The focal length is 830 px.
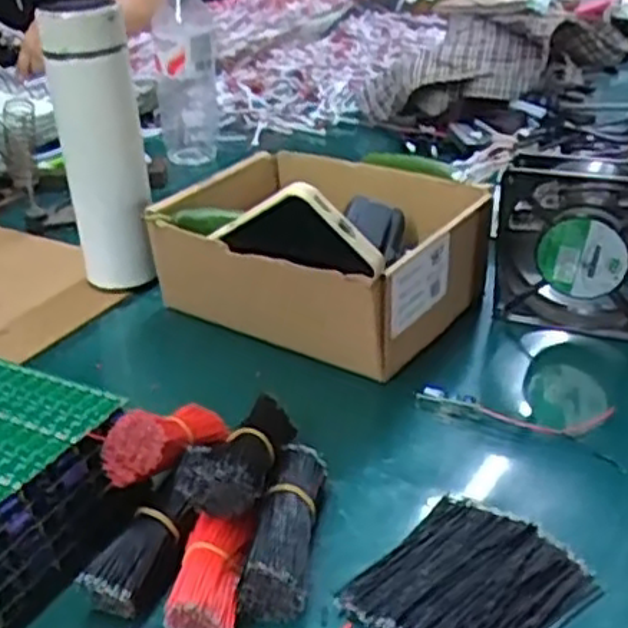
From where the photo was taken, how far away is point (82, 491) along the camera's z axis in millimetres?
431

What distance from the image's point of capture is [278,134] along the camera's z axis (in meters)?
1.104

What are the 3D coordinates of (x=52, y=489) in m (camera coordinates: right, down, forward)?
(-0.131, 0.088, 0.410)

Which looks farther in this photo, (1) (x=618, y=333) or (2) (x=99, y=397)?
(1) (x=618, y=333)

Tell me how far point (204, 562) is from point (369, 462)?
0.135 meters

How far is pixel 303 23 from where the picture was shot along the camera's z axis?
1.516m

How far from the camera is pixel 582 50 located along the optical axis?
40.29 inches

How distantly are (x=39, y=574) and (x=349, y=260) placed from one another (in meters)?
0.254

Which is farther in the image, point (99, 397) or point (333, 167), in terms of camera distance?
point (333, 167)

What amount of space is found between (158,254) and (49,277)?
13.6 centimetres

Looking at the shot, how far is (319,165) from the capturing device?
0.721 m

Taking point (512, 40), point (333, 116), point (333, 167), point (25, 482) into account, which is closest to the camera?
point (25, 482)

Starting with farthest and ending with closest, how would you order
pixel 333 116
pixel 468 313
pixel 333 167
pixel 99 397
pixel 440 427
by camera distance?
pixel 333 116
pixel 333 167
pixel 468 313
pixel 440 427
pixel 99 397

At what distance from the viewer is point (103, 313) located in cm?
67.0

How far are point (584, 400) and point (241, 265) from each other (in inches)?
10.89

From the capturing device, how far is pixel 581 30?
0.993m

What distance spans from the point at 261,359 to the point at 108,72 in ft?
0.780

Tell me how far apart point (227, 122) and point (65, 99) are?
1.795 ft

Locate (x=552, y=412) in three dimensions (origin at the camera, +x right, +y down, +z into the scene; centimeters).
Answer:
(18.4, 7.6, 64.8)

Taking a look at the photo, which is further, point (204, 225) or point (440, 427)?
point (204, 225)

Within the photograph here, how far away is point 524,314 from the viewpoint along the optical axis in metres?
0.623

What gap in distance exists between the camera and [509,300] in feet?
2.039

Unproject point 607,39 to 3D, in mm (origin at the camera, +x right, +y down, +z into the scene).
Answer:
(355, -333, 1029)
